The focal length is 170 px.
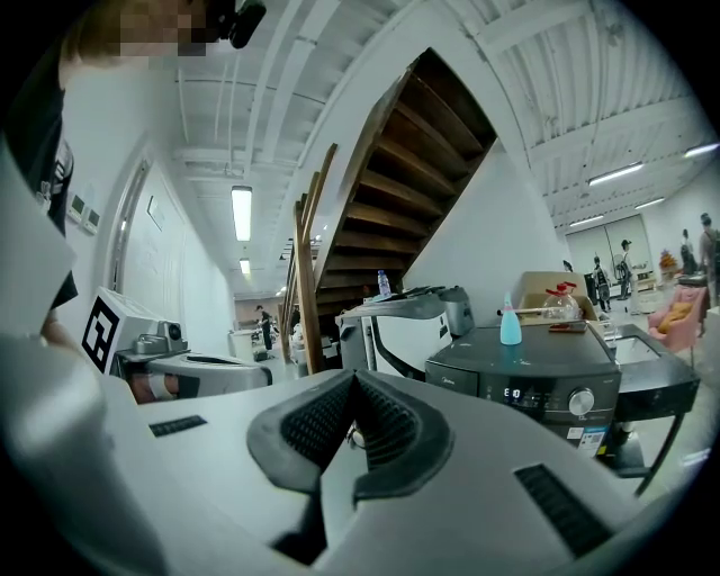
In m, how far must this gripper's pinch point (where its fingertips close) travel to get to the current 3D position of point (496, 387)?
0.511

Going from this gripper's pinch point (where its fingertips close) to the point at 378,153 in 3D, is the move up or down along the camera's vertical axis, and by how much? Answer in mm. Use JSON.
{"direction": "up", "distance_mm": 996}

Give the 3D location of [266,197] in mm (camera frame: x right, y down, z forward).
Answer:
(-1270, -1156, 1946)

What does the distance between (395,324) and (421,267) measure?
1473 millimetres

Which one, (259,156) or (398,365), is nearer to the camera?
(398,365)

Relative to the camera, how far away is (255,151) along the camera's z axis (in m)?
1.028

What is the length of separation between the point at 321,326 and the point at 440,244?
1.823 m

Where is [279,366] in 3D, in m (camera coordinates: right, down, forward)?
(-1.758, 1.777, 3.234)

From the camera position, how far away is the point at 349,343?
1095mm

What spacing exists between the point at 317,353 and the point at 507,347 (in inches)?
64.66

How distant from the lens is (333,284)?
6.246 feet

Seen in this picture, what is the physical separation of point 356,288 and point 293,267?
0.920m

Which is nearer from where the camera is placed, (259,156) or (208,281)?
(259,156)

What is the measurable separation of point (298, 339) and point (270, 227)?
6.539ft

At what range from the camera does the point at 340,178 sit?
150.3 centimetres

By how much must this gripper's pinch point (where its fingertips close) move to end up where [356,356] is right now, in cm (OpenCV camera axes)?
(-2.6, 41.4, 93.6)

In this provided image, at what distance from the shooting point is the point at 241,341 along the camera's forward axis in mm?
3590

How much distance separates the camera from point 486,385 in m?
0.376

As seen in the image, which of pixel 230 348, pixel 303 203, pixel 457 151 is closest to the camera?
pixel 457 151

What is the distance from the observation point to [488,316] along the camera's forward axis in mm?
1525

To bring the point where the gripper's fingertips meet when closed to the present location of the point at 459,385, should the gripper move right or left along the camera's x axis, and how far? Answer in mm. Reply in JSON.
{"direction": "right", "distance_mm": 319}

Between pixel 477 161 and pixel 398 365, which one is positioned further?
pixel 477 161

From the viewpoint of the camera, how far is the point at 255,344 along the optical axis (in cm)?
415.7

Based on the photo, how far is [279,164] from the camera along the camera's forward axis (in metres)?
1.265

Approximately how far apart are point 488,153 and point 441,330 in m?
1.973

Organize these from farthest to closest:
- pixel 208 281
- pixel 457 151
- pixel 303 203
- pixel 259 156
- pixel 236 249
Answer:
pixel 236 249 → pixel 208 281 → pixel 303 203 → pixel 457 151 → pixel 259 156

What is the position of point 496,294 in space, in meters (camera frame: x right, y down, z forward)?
(1.391, 0.106, 1.466)
